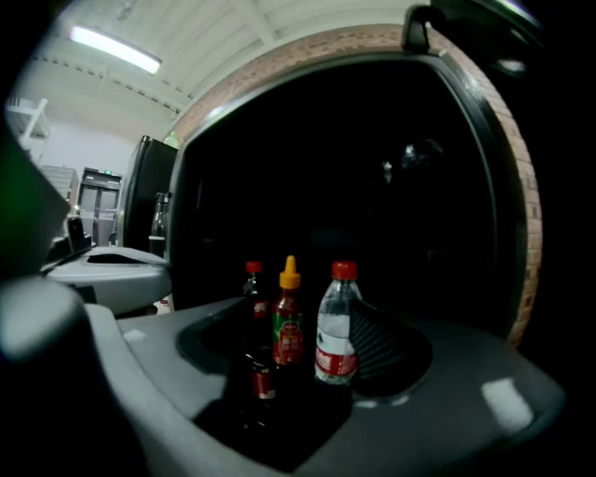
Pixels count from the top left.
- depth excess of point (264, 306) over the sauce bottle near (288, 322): 1.8 in
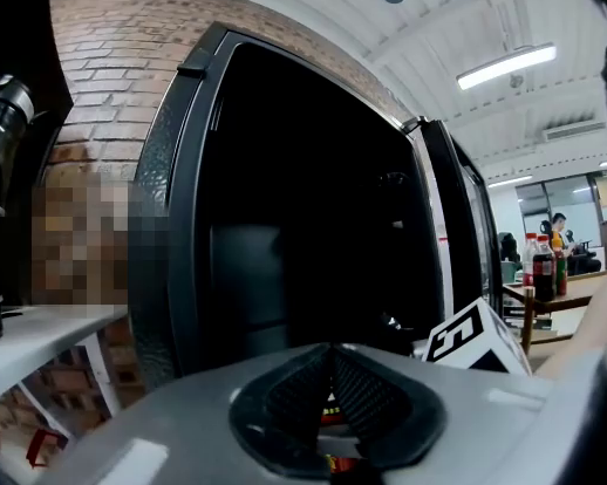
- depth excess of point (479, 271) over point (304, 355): 4.3 in
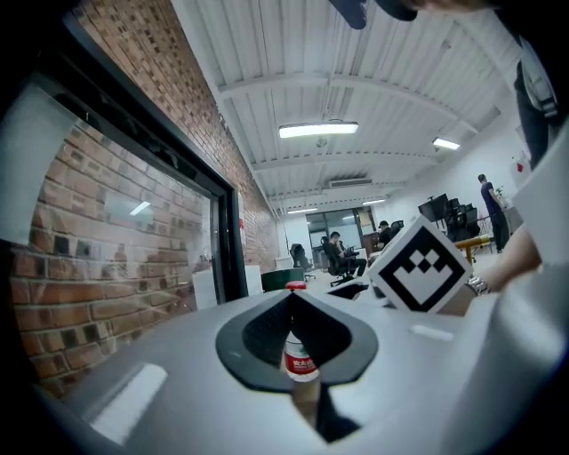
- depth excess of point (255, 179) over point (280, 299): 102.7 in
